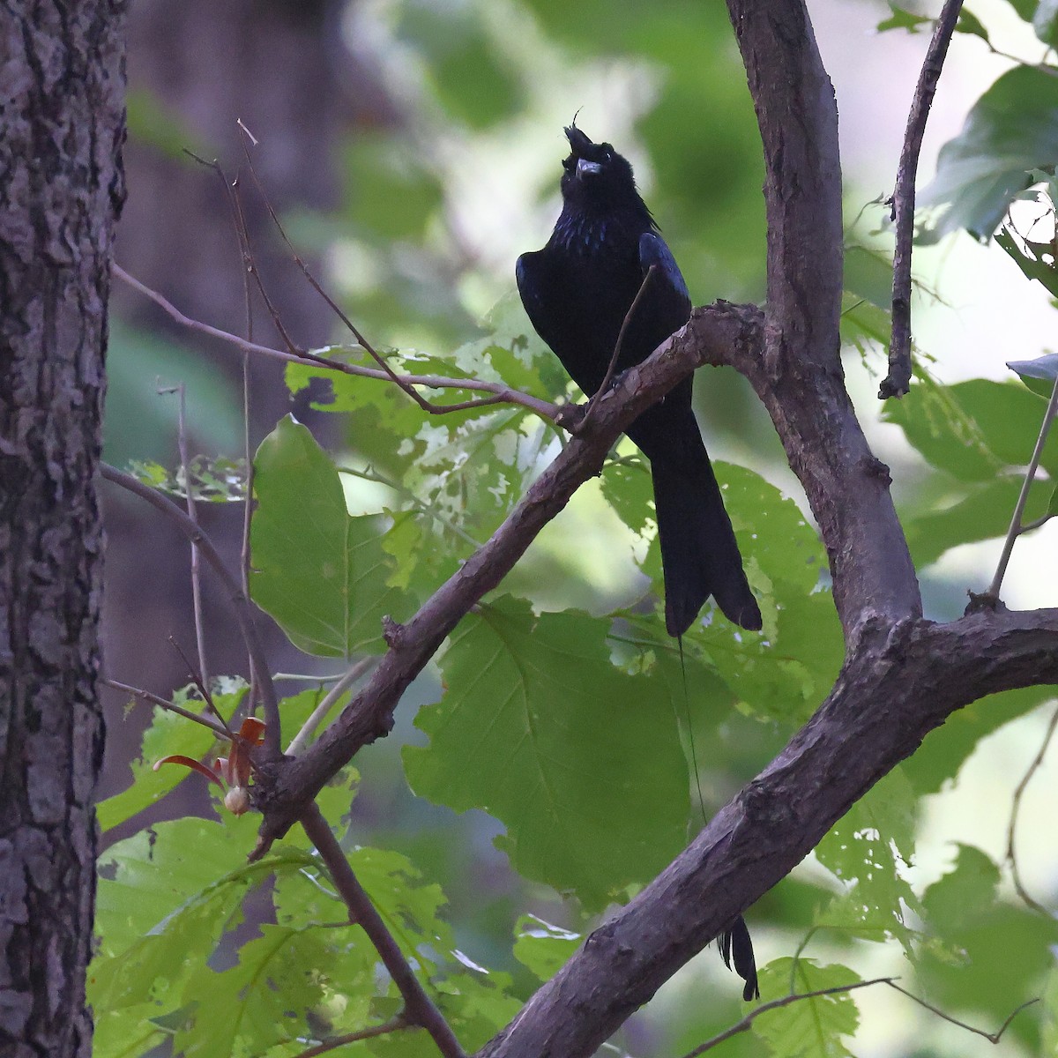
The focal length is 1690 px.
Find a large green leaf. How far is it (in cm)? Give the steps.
Position in the image: (556, 751)
Opposite edges: (459, 630), (654, 874)
Size in the image = sqrt((654 - 459)**2 + (874 - 630)**2) = 312 px
Real size ~ 17.2 cm
Depth = focal length * real size / size in the image = 1690 * 17.2 / 312 = 93.2 cm
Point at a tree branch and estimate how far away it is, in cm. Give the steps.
Position in the image: (488, 570)
Opposite edges: (252, 853), (726, 303)
Size in the image = sqrt((726 - 252)**2 + (853 - 303)**2) = 726 px
Real size ~ 37.2 cm
Depth = focal length * real size / size in the image = 1690 * 37.2 / 726 = 86.6 cm
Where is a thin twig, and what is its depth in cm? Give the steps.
Position in the image: (356, 369)
Opposite edges: (115, 274), (560, 417)
Size in the image = sqrt((560 - 115)**2 + (417 - 274)**2) = 467 px
Real size ~ 24.2 cm
Depth = focal length * real size / size in the image = 1690 * 24.2 / 467 = 87.6 cm
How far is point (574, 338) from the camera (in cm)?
131.7
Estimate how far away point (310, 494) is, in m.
0.910
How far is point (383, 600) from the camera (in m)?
0.935
